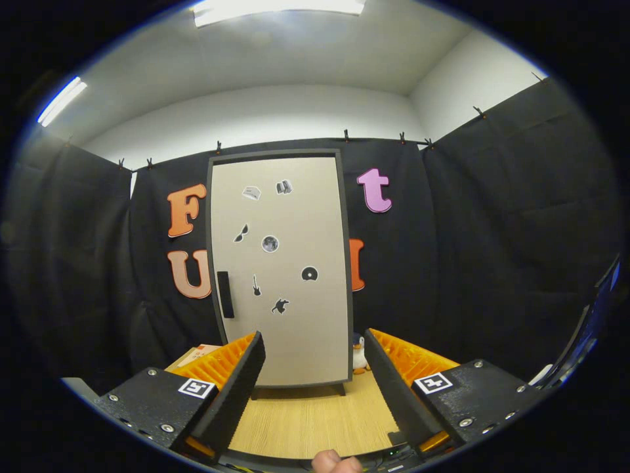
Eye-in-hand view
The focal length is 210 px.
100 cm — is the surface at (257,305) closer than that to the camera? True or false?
True.

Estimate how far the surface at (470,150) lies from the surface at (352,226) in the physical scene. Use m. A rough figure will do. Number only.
0.80

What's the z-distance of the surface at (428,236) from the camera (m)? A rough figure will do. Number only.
1.09

